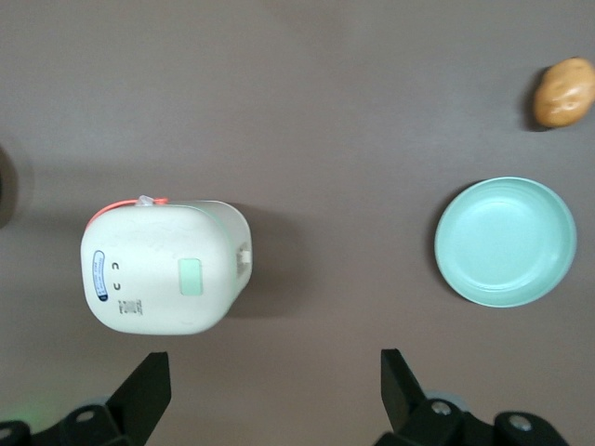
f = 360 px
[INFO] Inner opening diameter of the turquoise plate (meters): 0.19 m
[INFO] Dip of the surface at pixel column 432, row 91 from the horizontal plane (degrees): 0 degrees
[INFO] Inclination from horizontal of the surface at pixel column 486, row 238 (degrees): 1 degree
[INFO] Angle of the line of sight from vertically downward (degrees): 9 degrees
